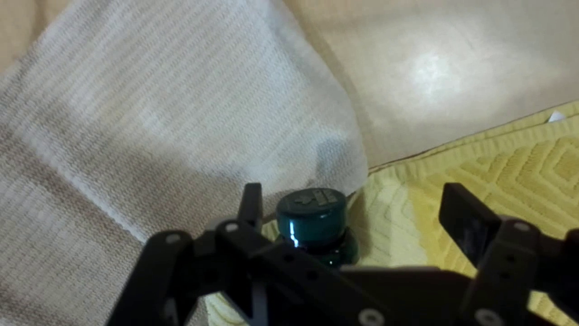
(1) How much more remote from the camera is the spot at [424, 256] than the capped dark green bottle at [314, 226]?
Solution: Estimated 5.5 centimetres.
(2) the camera and the spot at [45, 154] more than 13 centimetres apart? Reply YES or NO.
Solution: YES
(3) What's the straight distance from the spot at [85, 257] over to the capped dark green bottle at [314, 226]?
Solution: 16.0 centimetres or so.
